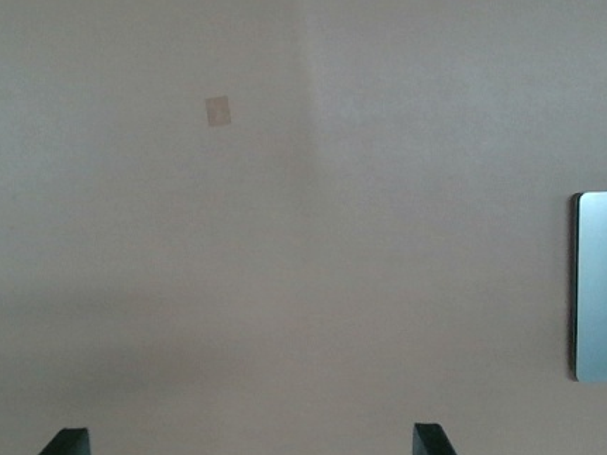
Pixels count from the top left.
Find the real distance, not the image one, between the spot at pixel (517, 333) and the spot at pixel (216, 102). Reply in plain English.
My estimate is 41.3 cm.

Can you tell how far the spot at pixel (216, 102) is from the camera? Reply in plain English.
The depth is 57.0 cm.

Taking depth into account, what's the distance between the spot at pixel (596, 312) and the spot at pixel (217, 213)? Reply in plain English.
approx 42.8 cm

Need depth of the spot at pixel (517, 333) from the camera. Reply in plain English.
The depth is 60.8 cm.

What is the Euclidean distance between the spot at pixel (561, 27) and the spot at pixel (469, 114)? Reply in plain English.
Looks like 13.3 cm.

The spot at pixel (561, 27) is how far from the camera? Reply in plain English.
58.3 cm from the camera.

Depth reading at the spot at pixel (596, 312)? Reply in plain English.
Depth: 60.5 cm.

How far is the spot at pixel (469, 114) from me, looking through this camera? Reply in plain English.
Around 58.6 cm.

